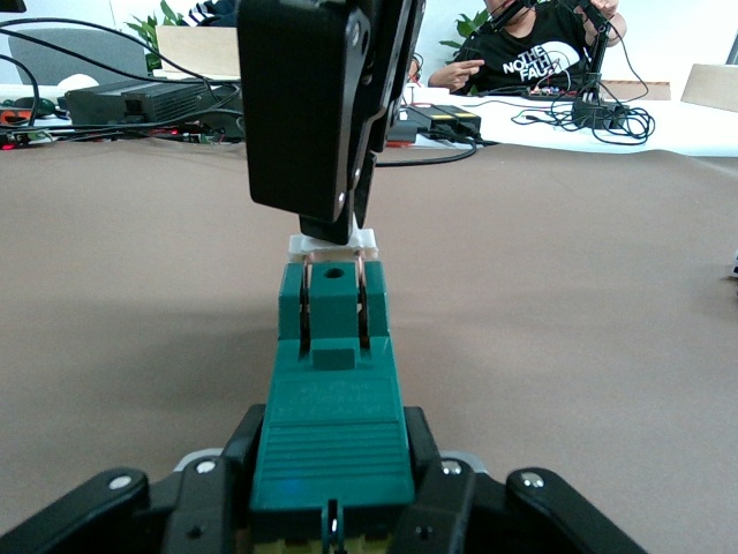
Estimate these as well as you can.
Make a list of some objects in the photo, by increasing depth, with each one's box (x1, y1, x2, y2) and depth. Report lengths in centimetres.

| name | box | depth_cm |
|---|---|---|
| black power adapter | [406, 105, 481, 140] | 66.5 |
| black power adapter | [572, 98, 627, 129] | 77.7 |

